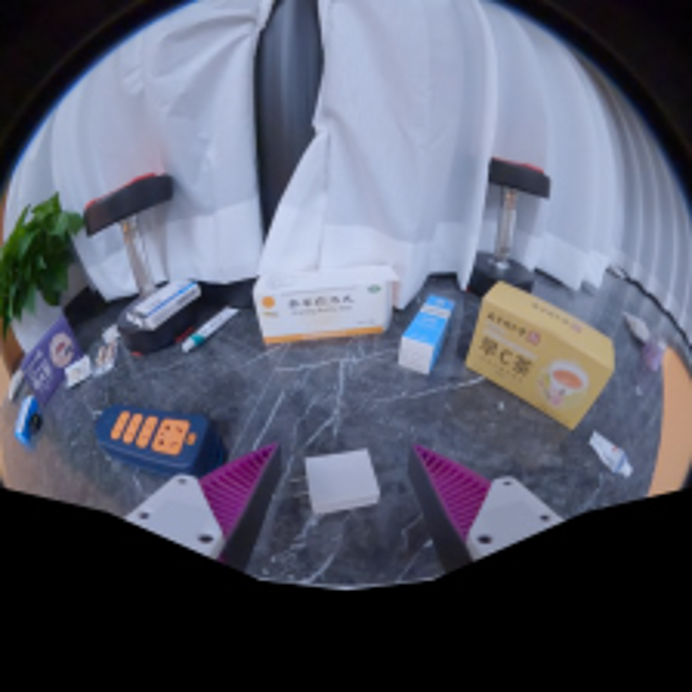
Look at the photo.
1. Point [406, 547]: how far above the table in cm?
Measured up from the table, point [406, 547] is at 0 centimeters.
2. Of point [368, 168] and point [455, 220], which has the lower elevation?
The one that's lower is point [455, 220].
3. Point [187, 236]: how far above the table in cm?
Measured up from the table, point [187, 236] is at 14 centimeters.
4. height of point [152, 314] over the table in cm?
Relative to the table, the height of point [152, 314] is 7 centimeters.
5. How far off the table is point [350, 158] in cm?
Measured up from the table, point [350, 158] is at 23 centimeters.
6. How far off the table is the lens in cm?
The camera is 22 centimeters above the table.
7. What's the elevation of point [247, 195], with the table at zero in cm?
Relative to the table, the height of point [247, 195] is 19 centimeters.
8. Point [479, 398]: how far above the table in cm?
Measured up from the table, point [479, 398] is at 0 centimeters.
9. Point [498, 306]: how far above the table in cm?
Point [498, 306] is 10 centimeters above the table.
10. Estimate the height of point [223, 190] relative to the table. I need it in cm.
Measured up from the table, point [223, 190] is at 21 centimeters.
